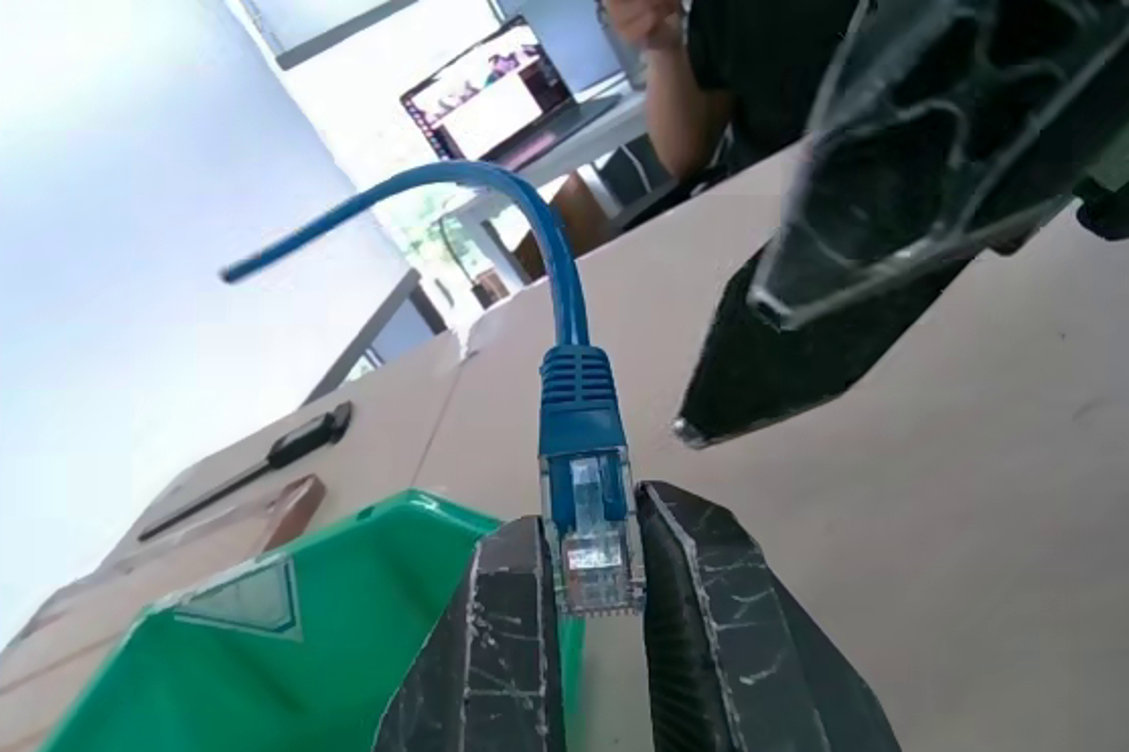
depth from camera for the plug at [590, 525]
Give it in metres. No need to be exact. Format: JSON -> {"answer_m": 0.09}
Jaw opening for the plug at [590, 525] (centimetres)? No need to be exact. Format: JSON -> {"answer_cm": 1}
